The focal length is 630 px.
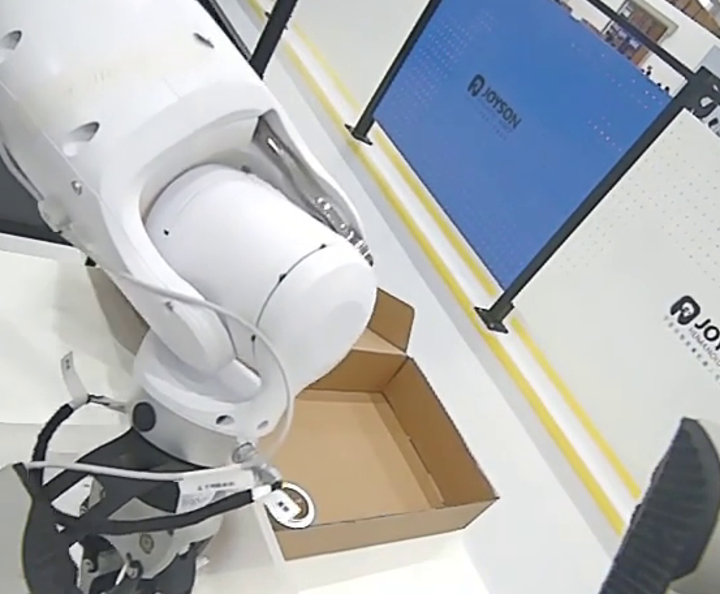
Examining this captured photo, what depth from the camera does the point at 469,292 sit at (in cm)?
208.9

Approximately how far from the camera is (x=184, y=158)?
298mm

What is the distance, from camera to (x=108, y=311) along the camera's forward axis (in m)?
0.637

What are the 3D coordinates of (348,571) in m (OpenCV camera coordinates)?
(-0.014, 0.246, 0.536)

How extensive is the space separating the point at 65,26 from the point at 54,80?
2.4 centimetres

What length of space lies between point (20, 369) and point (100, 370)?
0.068 m

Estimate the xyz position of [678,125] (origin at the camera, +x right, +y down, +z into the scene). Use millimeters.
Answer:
(896, -478, 1819)

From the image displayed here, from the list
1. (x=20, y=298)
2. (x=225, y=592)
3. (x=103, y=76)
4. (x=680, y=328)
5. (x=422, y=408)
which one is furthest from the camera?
(x=680, y=328)

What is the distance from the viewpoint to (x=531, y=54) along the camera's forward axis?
2.197 meters

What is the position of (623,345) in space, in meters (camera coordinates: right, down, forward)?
(0.770, 0.151, 1.845)

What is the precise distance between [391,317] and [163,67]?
0.514 metres

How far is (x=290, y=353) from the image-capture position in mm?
288

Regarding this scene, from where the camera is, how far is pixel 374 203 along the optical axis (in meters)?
2.210

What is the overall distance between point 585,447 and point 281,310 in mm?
1768

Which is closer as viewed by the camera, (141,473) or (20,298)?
(141,473)

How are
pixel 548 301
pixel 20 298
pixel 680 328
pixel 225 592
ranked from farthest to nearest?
pixel 548 301
pixel 680 328
pixel 20 298
pixel 225 592

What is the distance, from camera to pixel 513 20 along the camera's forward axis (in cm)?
226.4

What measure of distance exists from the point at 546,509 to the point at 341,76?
2075 mm

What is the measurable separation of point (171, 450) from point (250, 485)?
0.045m

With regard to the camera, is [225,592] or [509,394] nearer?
[225,592]

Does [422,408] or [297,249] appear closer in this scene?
[297,249]

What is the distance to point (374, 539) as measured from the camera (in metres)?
0.558

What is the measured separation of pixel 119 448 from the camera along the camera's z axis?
30.9 centimetres
